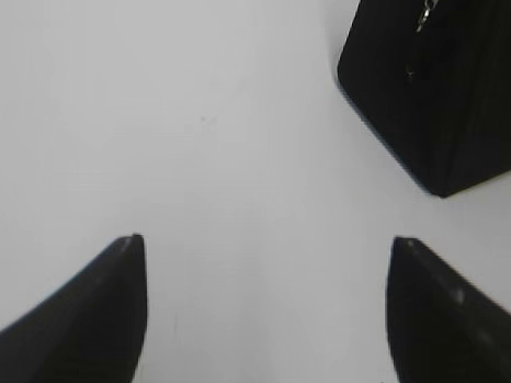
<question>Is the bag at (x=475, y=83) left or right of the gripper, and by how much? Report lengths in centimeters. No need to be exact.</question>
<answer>right 13</answer>
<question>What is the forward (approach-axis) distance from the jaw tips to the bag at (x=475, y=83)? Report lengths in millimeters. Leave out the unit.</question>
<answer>228</answer>
